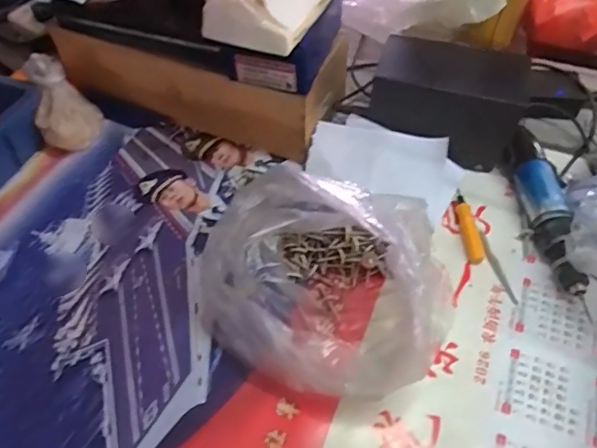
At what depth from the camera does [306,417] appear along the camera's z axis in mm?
439

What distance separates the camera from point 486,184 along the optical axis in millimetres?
598

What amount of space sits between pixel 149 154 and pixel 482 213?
390 mm

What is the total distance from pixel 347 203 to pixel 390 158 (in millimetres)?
161

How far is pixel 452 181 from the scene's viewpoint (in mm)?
582

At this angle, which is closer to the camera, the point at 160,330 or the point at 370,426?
the point at 370,426

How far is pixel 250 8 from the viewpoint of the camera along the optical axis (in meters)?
0.457

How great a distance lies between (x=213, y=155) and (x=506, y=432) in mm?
424

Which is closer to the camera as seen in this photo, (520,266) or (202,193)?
(520,266)

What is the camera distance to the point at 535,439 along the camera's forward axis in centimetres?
42.7

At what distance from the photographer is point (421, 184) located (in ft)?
1.877

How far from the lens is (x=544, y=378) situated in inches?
18.14

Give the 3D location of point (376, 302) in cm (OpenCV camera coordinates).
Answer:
(7.5, 7.5, 50.8)

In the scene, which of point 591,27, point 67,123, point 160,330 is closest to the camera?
point 160,330

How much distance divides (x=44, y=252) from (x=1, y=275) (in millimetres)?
45

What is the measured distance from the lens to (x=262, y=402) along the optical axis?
44.5 centimetres

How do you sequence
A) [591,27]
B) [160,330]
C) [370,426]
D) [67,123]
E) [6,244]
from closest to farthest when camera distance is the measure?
[370,426] < [160,330] < [6,244] < [67,123] < [591,27]

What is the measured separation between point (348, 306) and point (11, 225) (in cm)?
36.7

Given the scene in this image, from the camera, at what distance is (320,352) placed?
0.439 metres

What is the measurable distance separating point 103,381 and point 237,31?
0.336 metres

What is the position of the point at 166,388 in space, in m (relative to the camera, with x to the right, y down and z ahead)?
(-0.113, 0.141, 0.455)

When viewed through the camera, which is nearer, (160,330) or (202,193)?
(160,330)

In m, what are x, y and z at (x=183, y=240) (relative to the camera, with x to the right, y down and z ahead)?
(-0.119, 0.017, 0.552)
